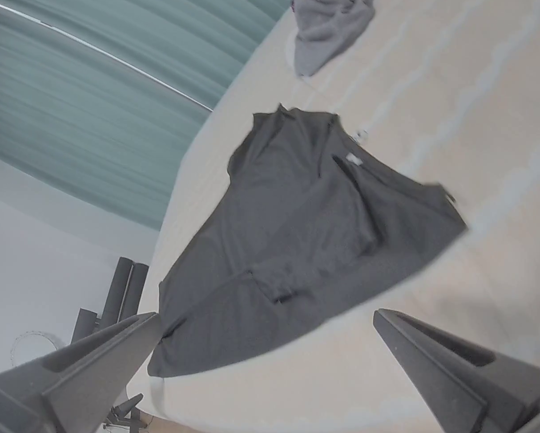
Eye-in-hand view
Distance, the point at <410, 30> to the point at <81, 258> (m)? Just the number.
2.734
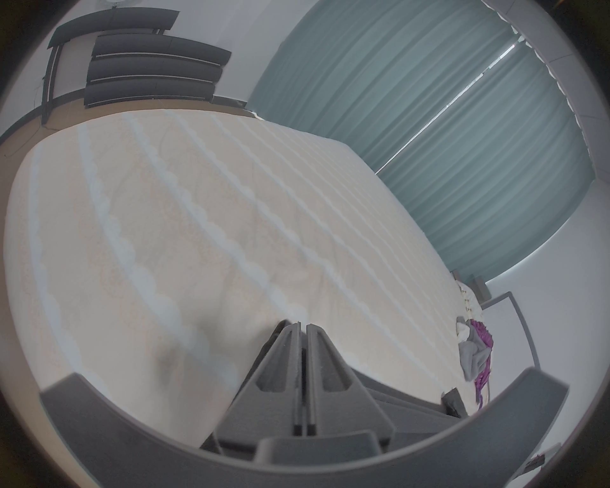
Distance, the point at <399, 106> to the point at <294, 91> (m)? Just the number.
1.055
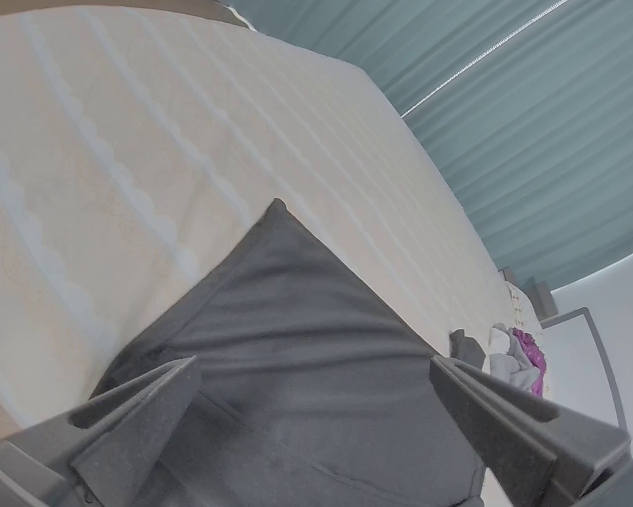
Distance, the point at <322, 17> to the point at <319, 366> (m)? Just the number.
1.956
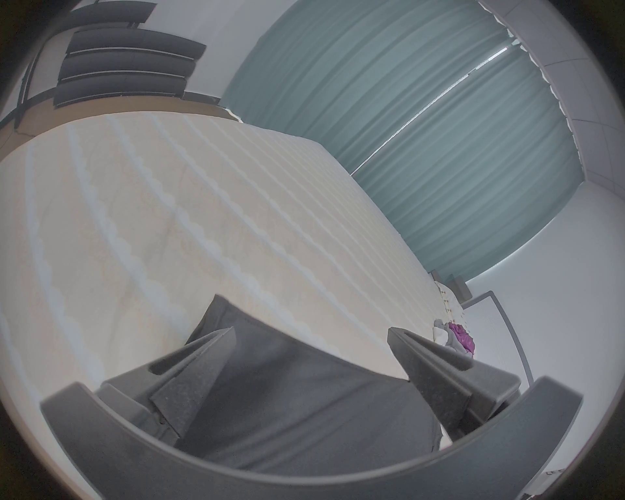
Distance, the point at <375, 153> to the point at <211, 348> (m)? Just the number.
1.584
